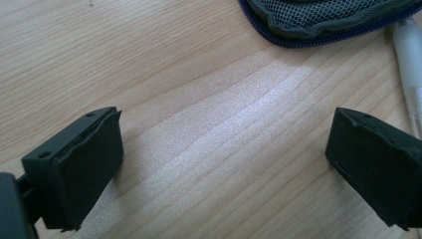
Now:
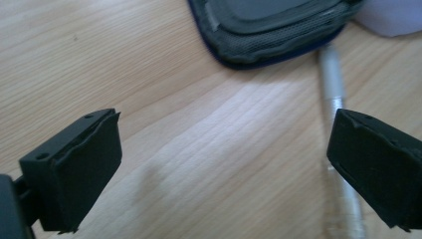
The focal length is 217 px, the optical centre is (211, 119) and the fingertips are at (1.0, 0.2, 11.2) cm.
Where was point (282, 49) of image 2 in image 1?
[353, 20]
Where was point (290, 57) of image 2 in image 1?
[358, 33]
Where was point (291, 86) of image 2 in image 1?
[357, 69]
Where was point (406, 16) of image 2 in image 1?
out of view
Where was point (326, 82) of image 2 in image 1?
[408, 65]
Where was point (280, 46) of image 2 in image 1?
[350, 16]
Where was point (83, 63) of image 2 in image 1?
[99, 33]
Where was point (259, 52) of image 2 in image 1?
[323, 24]
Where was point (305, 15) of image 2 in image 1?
out of view
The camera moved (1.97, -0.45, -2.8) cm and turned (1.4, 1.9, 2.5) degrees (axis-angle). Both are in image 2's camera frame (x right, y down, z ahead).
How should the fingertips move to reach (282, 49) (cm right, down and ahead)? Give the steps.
In image 1: (353, 20)
Lens distortion: small
With the camera's turn undone = (353, 20) rotated by (-1.4, -1.9, -2.5) degrees = (337, 23)
Shift in x = 337 − 282 = 55 px
Pixels from centre = 337 − 211 = 126 px
Depth = (focal length × move right − pixels from centre × move ahead) ÷ shift = (217 × 1.97 − 126 × (-2.8)) ÷ 55 = (427.49 − (-352.8)) ÷ 55 = 780.29 ÷ 55 = 14.2 cm
Right of the camera = (x − centre x) × depth ÷ focal length = (282 − 211) × 14.2 ÷ 217 = 4.6 cm
Down from the camera = (y − centre y) × depth ÷ focal length = (49 − 119) × 14.2 ÷ 217 = -4.6 cm
Offset = (right, down, depth) − fingertips = (4.6, -4.6, 14.2) − (1.0, 0.2, 11.2) = (3.6, -4.8, 3.0) cm
Between the fingers? no
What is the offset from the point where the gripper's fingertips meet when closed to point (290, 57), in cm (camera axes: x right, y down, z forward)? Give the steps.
In image 1: (358, 33)
Lens distortion: small
With the camera's turn undone = (358, 33) rotated by (-1.4, -1.9, -2.5) degrees = (343, 35)
Shift in x = 343 − 290 = 53 px
Pixels from centre = 343 − 211 = 132 px
Depth = (focal length × move right − pixels from centre × move ahead) ÷ shift = (217 × 1.97 − 132 × (-2.8)) ÷ 53 = (427.49 − (-369.6)) ÷ 53 = 797.09 ÷ 53 = 15.0 cm
Right of the camera = (x − centre x) × depth ÷ focal length = (290 − 211) × 15.0 ÷ 217 = 5.5 cm
Down from the camera = (y − centre y) × depth ÷ focal length = (57 − 119) × 15.0 ÷ 217 = -4.3 cm
Offset = (right, down, depth) − fingertips = (5.5, -4.3, 15.0) − (1.0, 0.2, 11.2) = (4.5, -4.5, 3.8) cm
Between the fingers? no
